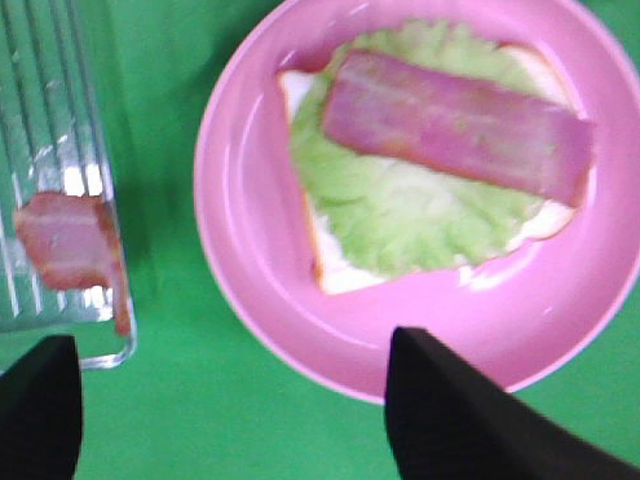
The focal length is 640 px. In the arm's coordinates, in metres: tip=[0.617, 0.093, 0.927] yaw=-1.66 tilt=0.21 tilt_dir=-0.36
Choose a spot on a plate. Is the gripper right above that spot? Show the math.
Plate: pixel (521, 313)
Going straight down, the gripper lands at: (201, 219)
Offset right in the picture ≈ 0.159 m
Offset up in the picture ≈ -0.048 m
Picture right, in the arm's axes = (cos(yaw), sin(yaw)) = (cos(-1.66), sin(-1.66)) = (-0.089, -0.996)
Picture up, in the arm's axes = (-sin(yaw), cos(yaw)) = (0.996, -0.089)
Move = offset right × picture right + offset up × picture up = 0.159 × (-0.089, -0.996) + (-0.048) × (0.996, -0.089) = (-0.062, -0.154) m
Target = tip + move = (0.617, 0.093) + (-0.062, -0.154) = (0.555, -0.061) m
Distance to move = √((-0.062)² + (-0.154)²) = 0.166 m
Lined up (within 0.02 m)? 0.166 ≥ 0.02, so no
